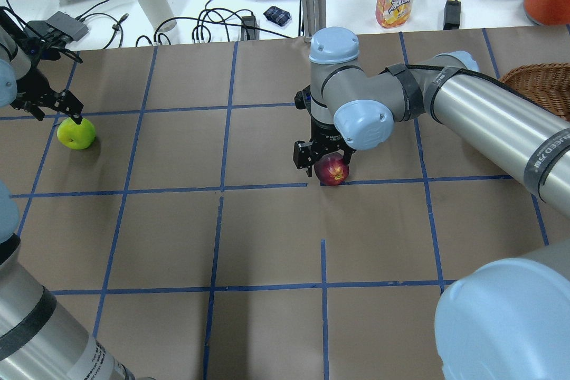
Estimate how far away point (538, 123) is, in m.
0.37
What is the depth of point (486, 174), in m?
0.87
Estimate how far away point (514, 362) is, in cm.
19.6
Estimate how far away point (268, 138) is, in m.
0.95
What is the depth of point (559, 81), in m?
0.93
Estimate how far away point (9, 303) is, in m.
0.36
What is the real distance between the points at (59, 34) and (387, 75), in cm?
123.4
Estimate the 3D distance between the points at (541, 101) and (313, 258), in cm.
69.0
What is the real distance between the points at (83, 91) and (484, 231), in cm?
111.9
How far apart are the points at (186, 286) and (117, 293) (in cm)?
15.2
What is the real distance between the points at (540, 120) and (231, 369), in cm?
67.7
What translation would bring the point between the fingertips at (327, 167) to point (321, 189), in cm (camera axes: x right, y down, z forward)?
-1.2, 5.0, 5.0
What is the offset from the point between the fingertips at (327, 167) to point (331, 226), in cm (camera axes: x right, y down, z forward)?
1.0, 13.5, 1.2
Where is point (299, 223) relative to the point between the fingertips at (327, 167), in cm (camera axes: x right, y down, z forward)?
-6.3, 12.8, 1.8
